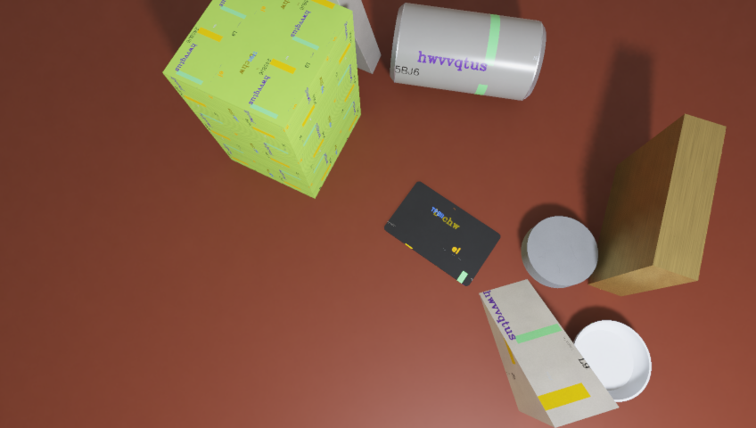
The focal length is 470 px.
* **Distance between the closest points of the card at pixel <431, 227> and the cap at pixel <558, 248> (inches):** 0.7
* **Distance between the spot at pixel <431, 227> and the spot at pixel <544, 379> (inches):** 5.8
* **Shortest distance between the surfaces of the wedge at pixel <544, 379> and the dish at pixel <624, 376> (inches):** 0.2
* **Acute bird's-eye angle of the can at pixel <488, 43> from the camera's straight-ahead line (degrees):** 80
